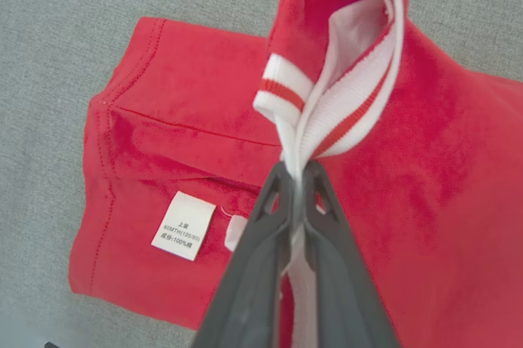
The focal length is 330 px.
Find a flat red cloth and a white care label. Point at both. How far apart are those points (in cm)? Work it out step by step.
Flat red cloth: at (472, 178), depth ~ 16.3 cm
White care label: at (183, 226), depth ~ 18.1 cm
Difference in the image plane ~ 15.1 cm
Depth difference = 18.1 - 16.3 = 1.8 cm
Distance = sqrt(difference in the image plane**2 + depth difference**2) = sqrt(15.1**2 + 1.8**2) = 15.2 cm
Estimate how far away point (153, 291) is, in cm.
18.4
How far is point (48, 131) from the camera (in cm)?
21.3
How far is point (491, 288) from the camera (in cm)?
16.1
